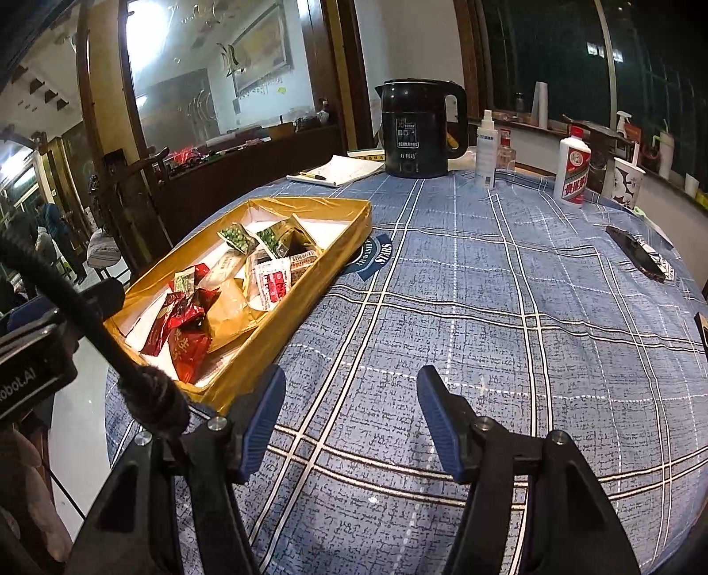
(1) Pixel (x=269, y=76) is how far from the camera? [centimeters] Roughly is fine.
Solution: 119 centimeters.
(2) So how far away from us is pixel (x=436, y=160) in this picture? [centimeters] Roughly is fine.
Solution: 53 centimeters.
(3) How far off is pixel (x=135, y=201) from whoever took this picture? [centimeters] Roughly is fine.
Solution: 95 centimeters.
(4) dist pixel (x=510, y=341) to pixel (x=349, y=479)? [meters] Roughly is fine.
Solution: 0.17 meters.
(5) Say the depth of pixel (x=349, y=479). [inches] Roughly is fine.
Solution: 5 inches.
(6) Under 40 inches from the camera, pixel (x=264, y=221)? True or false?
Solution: True.
